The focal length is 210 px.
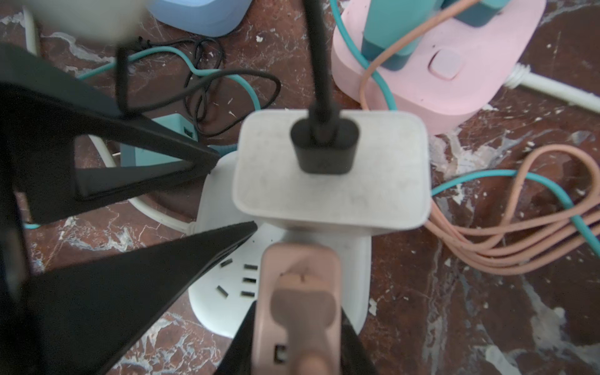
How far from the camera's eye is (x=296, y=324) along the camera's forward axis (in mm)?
58

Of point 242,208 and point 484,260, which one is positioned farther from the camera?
point 484,260

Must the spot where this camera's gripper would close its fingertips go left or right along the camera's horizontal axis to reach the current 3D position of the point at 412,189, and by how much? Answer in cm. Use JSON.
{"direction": "right", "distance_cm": 3.2}

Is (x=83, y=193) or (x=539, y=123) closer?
(x=83, y=193)

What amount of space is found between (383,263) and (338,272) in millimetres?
86

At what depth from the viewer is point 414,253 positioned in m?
0.132

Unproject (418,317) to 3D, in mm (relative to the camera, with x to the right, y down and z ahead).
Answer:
(76, 73, 127)

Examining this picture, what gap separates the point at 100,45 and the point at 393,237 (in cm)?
29.8

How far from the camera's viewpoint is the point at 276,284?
2.43 inches

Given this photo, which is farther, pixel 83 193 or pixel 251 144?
pixel 83 193

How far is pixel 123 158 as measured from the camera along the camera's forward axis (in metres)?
0.144

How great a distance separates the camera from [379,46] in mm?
109

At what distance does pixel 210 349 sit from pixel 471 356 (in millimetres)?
159

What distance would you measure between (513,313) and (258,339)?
15.1 cm

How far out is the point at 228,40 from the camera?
178mm

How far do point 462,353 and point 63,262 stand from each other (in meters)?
0.288

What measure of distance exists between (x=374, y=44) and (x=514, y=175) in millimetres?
112

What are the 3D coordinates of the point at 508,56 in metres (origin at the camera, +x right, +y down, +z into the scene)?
(0.116, -0.066, 0.113)

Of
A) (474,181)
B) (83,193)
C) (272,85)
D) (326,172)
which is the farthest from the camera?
(272,85)

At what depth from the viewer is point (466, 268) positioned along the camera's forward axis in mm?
127

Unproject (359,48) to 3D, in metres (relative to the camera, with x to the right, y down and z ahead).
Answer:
(0.040, -0.078, 0.126)

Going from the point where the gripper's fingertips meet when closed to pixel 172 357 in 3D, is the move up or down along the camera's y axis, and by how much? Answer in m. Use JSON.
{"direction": "down", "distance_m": 0.059}

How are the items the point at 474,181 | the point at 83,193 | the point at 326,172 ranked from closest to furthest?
the point at 326,172, the point at 83,193, the point at 474,181

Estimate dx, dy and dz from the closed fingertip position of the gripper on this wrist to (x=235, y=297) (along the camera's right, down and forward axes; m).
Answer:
(-0.028, 0.003, 0.016)

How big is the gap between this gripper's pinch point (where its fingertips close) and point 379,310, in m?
0.069

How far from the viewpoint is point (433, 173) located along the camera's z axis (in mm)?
138

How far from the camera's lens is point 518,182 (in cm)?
12.2
